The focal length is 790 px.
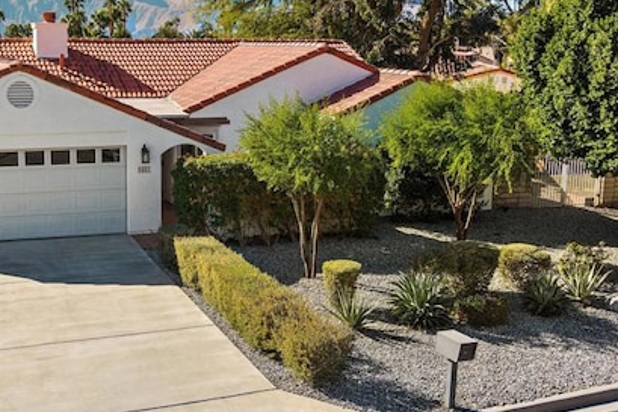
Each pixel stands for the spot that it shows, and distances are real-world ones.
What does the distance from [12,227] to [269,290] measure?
26.9ft

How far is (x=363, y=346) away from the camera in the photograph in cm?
1164

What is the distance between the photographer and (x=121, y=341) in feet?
37.7

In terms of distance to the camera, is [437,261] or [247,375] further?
[437,261]

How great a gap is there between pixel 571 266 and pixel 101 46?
1612cm

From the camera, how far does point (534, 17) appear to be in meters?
16.5

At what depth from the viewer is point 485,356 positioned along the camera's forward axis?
11440 millimetres

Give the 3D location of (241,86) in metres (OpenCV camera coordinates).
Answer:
(-1.79, -3.15, 20.76)

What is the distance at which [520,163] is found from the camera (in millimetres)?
15533

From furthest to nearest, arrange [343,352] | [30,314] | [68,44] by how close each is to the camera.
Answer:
[68,44] → [30,314] → [343,352]

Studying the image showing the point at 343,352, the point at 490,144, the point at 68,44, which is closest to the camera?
the point at 343,352

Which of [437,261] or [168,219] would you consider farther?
[168,219]

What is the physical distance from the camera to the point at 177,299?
1337cm

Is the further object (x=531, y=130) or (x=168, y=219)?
(x=168, y=219)

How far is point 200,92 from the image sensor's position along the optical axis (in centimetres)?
2150

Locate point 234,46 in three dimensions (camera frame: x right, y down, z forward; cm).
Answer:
(-251, -544, 2665)

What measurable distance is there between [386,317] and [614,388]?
3.51 meters

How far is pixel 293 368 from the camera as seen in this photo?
10401 mm

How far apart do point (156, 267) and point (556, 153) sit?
8171 millimetres

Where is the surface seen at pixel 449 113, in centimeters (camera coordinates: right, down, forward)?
(281, -186, 1618)

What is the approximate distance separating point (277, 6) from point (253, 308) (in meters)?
32.0

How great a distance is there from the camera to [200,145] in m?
18.4

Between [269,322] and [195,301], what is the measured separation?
2762 millimetres
